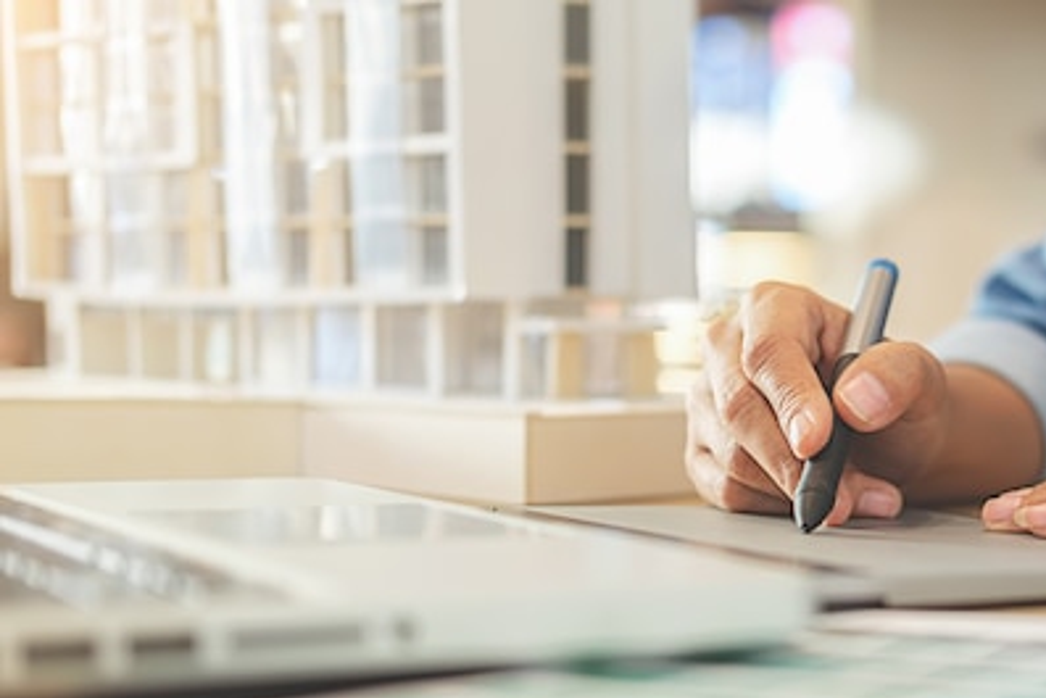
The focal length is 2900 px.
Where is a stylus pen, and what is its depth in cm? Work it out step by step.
Location: (841, 433)
Edges: (804, 533), (883, 259)
Span in the image = sqrt((883 - 804)^2 + (533 - 259)^2) = 285 px
Real span: about 13.0 cm
Distance from the camera = focal length * real span / span in the image = 2900 * 13.0 / 285 = 132.3 cm
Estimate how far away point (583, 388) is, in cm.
168.2
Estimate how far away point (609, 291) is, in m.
1.678
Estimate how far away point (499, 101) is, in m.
1.623
